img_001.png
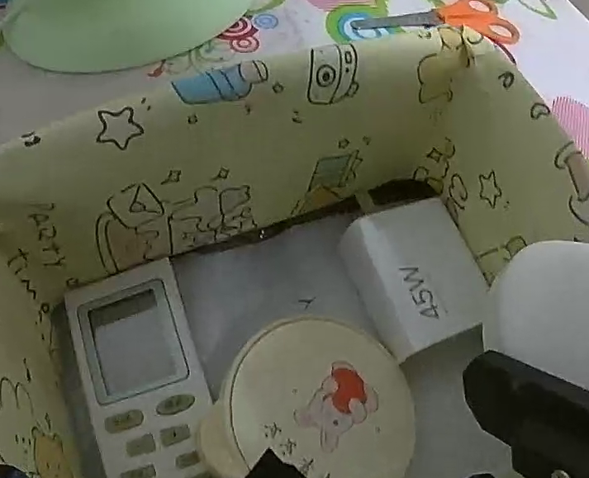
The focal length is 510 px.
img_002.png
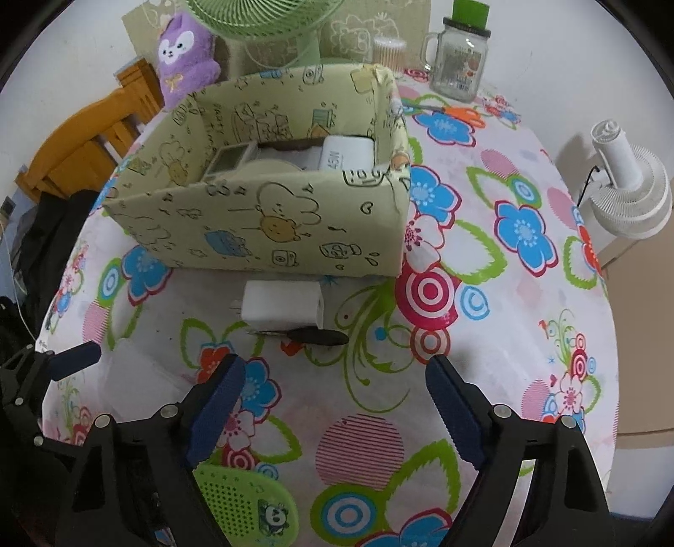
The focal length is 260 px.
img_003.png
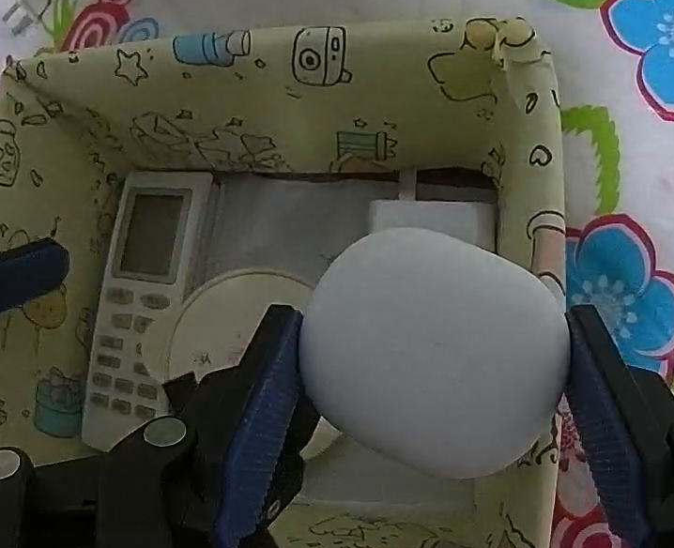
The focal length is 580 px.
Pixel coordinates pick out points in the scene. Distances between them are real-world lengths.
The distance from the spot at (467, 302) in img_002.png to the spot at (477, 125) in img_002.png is 10.6 inches.
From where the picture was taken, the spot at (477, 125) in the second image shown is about 10.4 inches away.
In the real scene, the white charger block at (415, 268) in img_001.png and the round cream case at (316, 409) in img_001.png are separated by 2.5 inches, point to point.
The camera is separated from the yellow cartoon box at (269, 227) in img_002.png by 5.0 inches.
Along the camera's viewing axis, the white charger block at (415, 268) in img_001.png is 7.3 inches out.
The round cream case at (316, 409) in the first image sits 6.4 inches from the camera.
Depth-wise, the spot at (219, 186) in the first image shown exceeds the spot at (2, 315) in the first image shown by 1.4 inches.
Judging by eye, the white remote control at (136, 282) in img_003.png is 8.9 inches from the camera.
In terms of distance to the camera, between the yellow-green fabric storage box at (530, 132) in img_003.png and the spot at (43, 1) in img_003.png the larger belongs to the spot at (43, 1) in img_003.png.
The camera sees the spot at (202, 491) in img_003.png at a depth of 3.0 inches.
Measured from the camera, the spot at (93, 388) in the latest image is 8.8 inches away.
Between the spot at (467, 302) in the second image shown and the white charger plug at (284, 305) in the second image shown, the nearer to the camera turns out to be the white charger plug at (284, 305) in the second image shown.
